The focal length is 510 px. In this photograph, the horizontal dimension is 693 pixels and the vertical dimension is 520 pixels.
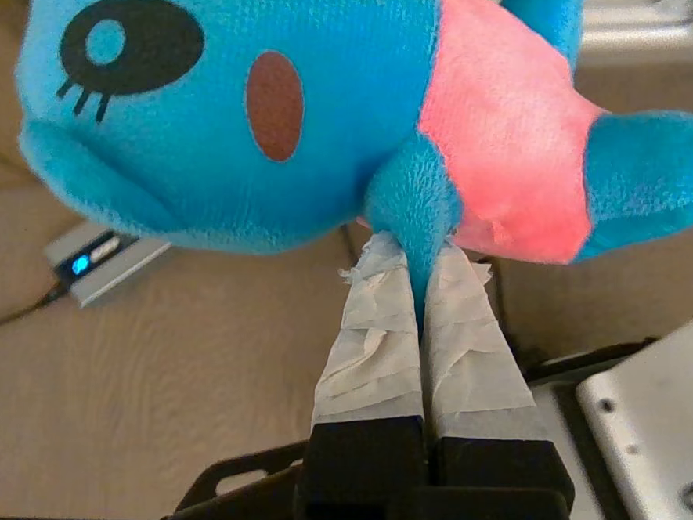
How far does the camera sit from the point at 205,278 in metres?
0.795

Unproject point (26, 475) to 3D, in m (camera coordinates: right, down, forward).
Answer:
(-0.469, 0.316, 0.743)

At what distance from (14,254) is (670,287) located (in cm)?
107.1

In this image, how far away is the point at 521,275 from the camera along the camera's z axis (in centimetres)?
84.2

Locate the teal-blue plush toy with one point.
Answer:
(266,115)

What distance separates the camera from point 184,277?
792 mm

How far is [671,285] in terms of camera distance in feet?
2.839

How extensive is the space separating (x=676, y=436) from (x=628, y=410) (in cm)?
3.4

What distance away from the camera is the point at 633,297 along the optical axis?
85.6cm

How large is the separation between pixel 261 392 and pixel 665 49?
35.74 inches

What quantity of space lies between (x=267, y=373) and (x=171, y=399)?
5.81 inches

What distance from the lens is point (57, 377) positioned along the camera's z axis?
2.493ft

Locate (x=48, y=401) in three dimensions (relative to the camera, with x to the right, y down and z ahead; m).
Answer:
(-0.442, 0.210, 0.756)

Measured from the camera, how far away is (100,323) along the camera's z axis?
774mm

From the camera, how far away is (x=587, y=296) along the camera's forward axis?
849 mm
